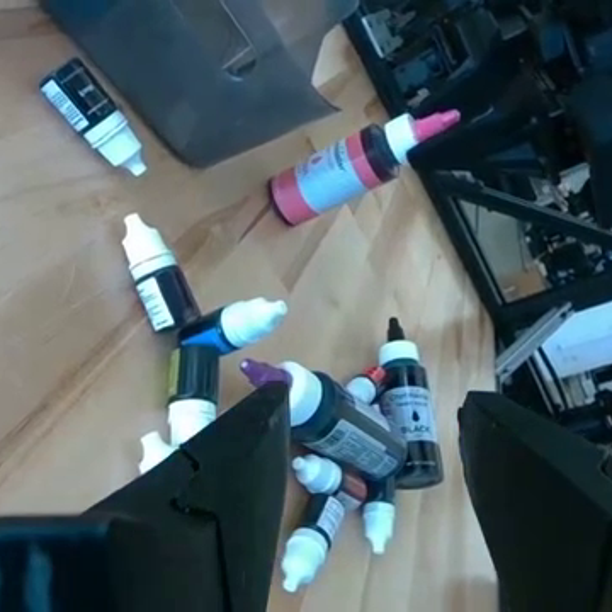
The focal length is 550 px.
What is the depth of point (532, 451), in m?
0.077
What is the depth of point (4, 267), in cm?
14.5
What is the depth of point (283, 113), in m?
0.202
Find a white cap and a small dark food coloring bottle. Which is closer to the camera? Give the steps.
White cap: at (250, 317), depth ≈ 18.2 cm
Small dark food coloring bottle: at (337, 425), depth ≈ 22.1 cm
Comparison: 18.2 < 22.1
Closer to the camera: white cap
